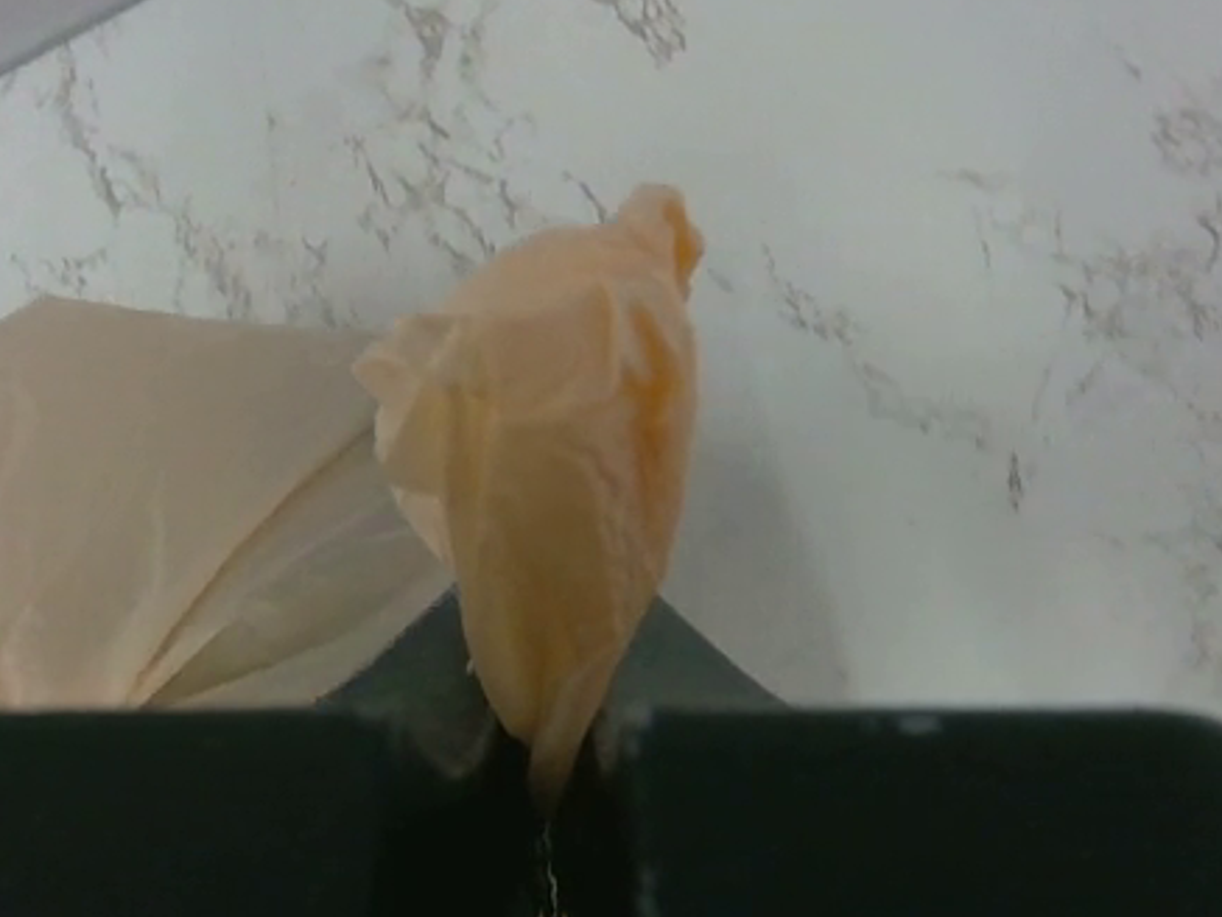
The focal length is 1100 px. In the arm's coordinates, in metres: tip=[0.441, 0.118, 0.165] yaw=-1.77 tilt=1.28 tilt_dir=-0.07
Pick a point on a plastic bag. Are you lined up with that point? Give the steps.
Plastic bag: pixel (99, 510)
Where the gripper would land if lowered vertically: (796, 646)
Error right in the image: about -0.114 m
Error up in the image: about 0.020 m
Image right, in the arm's axes = (cos(yaw), sin(yaw)) = (cos(-1.77), sin(-1.77)) = (-0.198, -0.980)
Image up, in the arm's axes = (-sin(yaw), cos(yaw)) = (0.980, -0.198)
Move = error right * image right + error up * image up = -0.114 * (-0.198, -0.980) + 0.020 * (0.980, -0.198) = (0.042, 0.108) m
Target = tip + move = (0.441, 0.118) + (0.042, 0.108) = (0.483, 0.226) m
Distance to move = sqrt(0.042^2 + 0.108^2) = 0.116 m
Lined up (within 0.02 m)? 0.116 >= 0.02, so no
